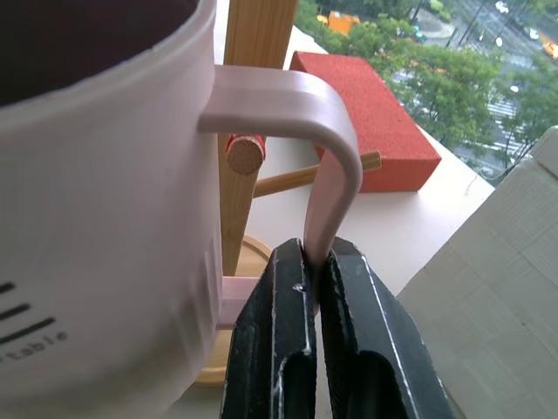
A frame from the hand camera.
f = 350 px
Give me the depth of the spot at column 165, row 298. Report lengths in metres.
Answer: About 0.077 metres
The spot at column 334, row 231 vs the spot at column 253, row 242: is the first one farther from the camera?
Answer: Nope
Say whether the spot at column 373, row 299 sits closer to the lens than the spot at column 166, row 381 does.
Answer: Yep
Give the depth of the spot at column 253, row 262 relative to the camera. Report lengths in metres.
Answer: About 0.262 metres
